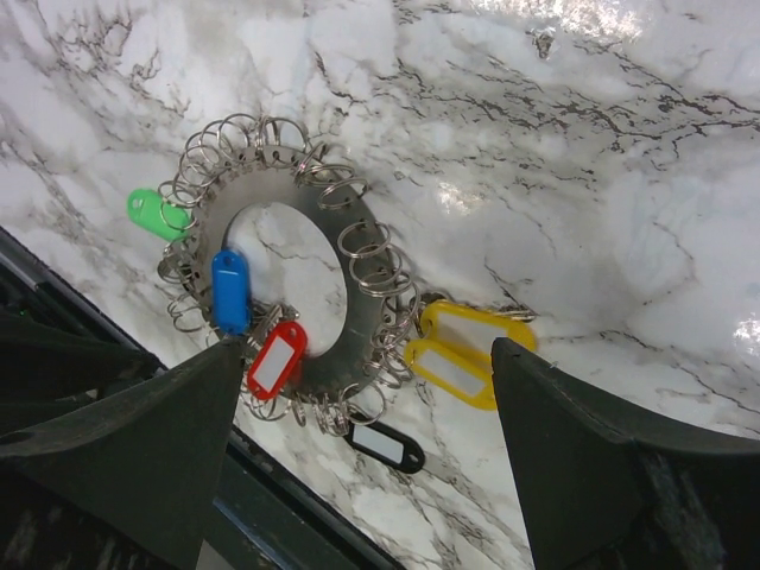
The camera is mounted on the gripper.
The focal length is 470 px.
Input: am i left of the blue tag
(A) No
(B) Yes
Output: (A)
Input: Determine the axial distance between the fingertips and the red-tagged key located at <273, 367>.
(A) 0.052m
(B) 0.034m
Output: (A)
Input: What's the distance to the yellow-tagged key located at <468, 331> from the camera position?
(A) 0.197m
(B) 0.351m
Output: (A)
